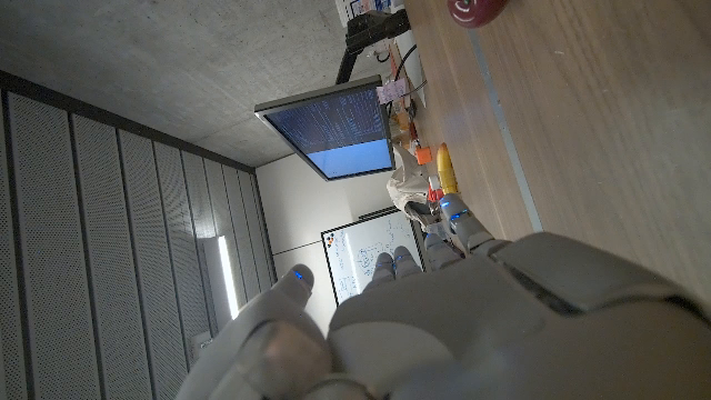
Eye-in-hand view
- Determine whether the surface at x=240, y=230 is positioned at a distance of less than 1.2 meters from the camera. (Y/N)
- N
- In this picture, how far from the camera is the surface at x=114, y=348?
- Looking through the camera, the surface at x=114, y=348 is about 1.117 meters away.
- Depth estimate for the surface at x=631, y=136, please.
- Seen from the camera, the surface at x=631, y=136 lies at a depth of 0.127 meters.
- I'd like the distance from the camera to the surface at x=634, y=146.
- From the lens, the surface at x=634, y=146 is about 0.127 meters away.
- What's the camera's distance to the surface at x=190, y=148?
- Along the camera's viewing axis, the surface at x=190, y=148 is 1.855 meters out.
